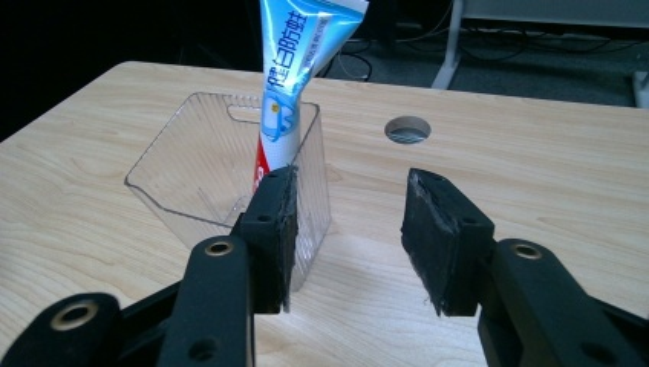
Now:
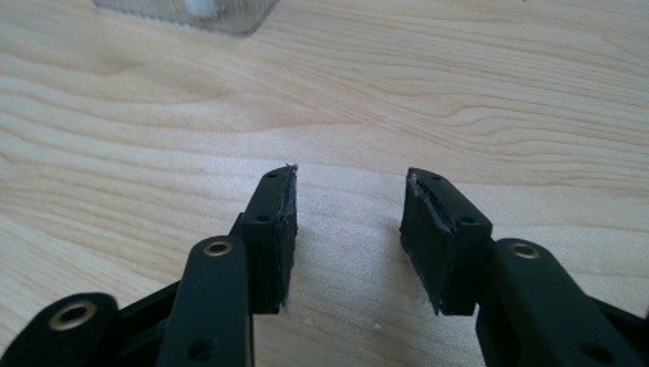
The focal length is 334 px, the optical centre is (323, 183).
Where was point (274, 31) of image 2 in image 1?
[314, 284]
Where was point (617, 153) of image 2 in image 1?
out of view
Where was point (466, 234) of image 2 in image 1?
on the gripper
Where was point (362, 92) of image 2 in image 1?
[372, 345]
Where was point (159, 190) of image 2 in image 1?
out of view
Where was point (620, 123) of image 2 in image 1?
out of view
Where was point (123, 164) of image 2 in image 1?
out of view
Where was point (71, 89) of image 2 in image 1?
hidden
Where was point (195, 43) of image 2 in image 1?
hidden
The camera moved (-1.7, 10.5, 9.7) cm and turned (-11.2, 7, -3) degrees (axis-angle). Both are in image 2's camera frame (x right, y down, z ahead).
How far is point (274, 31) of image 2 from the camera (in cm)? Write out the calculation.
Same point in image 1: (314, 284)
Lens distortion: small
With the camera's turn undone = (314, 284) rotated by (11.2, -7, 3) degrees = (270, 215)
Disparity in y = 215 - 31 = 184 px
Pixels from centre = 215 - 183 = 32 px
Depth = (focal length * move down - pixels from centre * move ahead) / disparity = (334 * 10.5 - 32 * 9.7) / 184 = (3507 - 310.4) / 184 = 3196.6 / 184 = 17.4 cm
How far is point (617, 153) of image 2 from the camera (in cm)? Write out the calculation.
Same point in image 1: out of view, so can't triangulate
Estimated depth ≈ 12.9 cm
